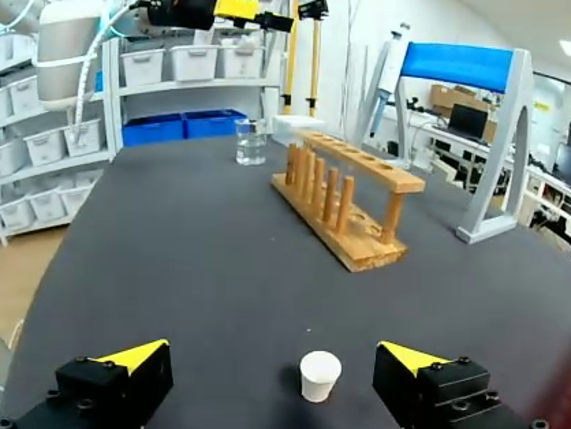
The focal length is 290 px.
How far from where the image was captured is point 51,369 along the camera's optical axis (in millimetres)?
126

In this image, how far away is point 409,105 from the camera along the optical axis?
2.287m

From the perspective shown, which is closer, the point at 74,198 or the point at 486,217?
the point at 486,217

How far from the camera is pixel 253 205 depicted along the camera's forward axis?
377 mm

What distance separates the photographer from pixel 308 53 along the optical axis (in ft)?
7.646

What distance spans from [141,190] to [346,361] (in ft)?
1.288

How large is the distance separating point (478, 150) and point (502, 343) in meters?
1.873

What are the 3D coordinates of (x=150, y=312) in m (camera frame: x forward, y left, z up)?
(0.193, 0.102, -0.072)

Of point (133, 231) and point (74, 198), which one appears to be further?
point (74, 198)

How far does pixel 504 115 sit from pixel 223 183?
422mm

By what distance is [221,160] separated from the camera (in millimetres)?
577

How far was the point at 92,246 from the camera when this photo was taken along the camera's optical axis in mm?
266

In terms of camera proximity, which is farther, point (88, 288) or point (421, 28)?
point (421, 28)

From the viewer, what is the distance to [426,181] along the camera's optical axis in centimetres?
53.4

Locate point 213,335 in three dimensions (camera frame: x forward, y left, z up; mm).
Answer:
(179, 49, -81)

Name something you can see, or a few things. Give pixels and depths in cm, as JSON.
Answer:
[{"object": "table", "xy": [174, 267], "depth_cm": 24.7}]

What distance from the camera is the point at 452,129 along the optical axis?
2.000 m

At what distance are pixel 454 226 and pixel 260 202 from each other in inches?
10.75
